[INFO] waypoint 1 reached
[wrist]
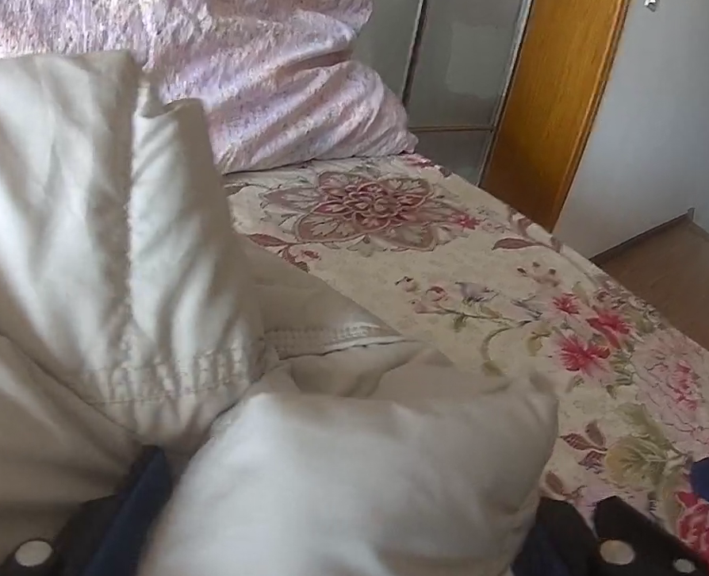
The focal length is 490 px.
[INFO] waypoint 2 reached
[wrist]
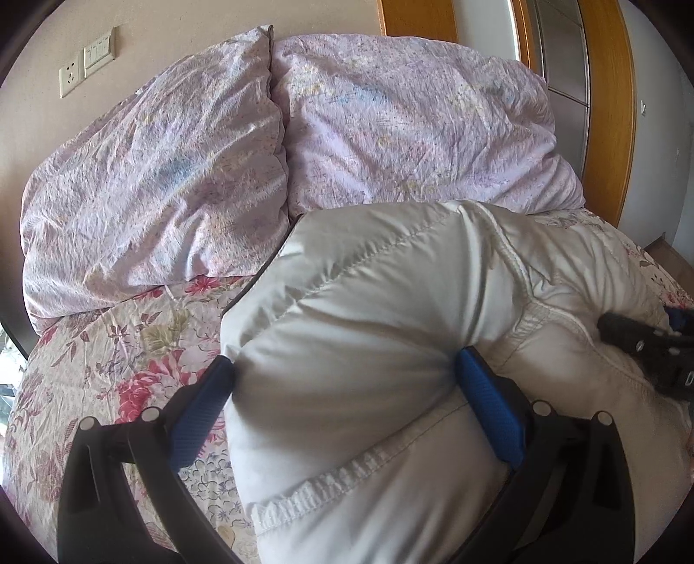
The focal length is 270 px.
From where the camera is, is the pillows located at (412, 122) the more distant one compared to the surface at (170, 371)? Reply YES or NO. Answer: YES
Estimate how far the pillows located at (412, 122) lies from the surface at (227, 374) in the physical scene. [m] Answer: roughly 0.330 m
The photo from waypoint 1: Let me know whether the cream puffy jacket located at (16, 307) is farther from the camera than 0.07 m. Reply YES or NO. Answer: YES
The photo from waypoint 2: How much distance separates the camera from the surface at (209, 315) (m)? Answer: roughly 0.255 m
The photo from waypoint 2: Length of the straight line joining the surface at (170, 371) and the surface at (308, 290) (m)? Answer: roughly 0.187 m
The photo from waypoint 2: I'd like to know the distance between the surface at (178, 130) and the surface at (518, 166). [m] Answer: roughly 0.480 m
